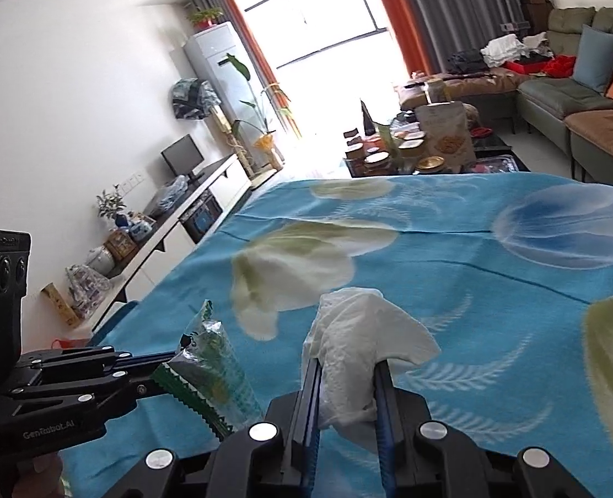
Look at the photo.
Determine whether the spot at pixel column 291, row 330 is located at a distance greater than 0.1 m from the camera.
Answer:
yes
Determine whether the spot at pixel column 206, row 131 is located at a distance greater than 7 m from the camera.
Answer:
no
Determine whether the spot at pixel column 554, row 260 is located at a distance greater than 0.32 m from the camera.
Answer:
no
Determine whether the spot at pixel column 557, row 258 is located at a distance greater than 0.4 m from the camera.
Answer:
no
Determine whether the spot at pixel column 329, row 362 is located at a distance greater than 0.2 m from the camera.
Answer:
no
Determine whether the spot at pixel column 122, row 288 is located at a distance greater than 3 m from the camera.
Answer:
no
